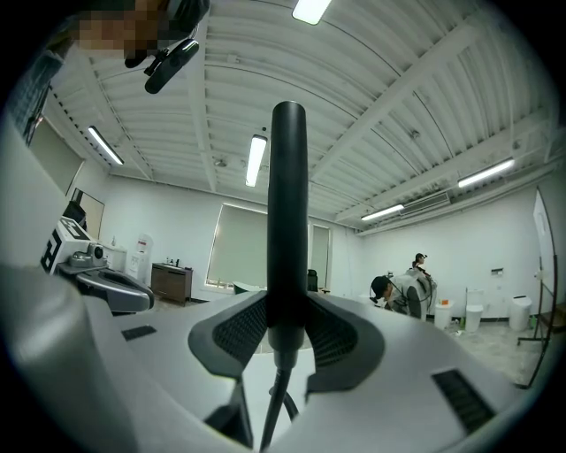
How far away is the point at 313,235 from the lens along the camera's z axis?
4.18 m

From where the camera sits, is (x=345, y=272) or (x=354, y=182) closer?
(x=354, y=182)

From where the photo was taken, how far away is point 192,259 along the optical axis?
9.166ft

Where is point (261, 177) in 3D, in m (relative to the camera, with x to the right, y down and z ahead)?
(-0.526, -1.053, 2.786)

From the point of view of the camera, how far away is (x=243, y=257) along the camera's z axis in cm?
333.1

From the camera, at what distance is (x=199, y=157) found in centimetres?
220.1

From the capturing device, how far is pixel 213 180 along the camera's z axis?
277.0cm

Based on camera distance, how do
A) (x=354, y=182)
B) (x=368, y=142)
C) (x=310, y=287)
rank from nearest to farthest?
1. (x=368, y=142)
2. (x=354, y=182)
3. (x=310, y=287)

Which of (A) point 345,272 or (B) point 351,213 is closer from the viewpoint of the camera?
(B) point 351,213

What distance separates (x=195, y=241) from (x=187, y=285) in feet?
3.56

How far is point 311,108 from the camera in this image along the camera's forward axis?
128.0cm

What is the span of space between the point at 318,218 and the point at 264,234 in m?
1.86

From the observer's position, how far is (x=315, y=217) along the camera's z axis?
3955mm

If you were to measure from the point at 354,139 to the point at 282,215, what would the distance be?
1.88 m

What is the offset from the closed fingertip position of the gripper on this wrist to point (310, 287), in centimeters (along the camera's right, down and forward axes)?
(67.2, 156.0, 318.2)

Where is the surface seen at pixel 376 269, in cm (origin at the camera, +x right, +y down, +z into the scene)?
(300.3, 144.8, 380.6)

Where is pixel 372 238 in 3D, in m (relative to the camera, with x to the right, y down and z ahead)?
(3.093, 0.453, 4.233)

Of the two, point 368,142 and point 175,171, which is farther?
point 175,171

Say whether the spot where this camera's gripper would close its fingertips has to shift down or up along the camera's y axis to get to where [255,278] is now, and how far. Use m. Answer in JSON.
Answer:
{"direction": "down", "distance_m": 1.329}

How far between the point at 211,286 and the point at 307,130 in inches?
144.79

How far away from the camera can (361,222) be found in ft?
14.42

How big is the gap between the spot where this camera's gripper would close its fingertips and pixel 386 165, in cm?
273.0

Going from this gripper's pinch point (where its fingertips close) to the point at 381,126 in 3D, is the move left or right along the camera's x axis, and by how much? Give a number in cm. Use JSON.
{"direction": "right", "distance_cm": 126.9}

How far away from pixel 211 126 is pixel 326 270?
14.963 ft

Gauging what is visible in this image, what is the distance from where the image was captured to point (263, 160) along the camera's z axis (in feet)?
7.47

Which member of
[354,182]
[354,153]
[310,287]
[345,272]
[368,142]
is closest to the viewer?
[368,142]

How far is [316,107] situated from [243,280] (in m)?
3.73
